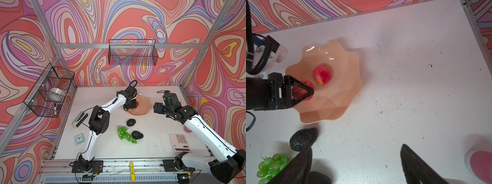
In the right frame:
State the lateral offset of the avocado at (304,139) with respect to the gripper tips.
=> 14.0 centimeters left.
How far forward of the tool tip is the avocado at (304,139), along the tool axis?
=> ~14.1 centimeters.
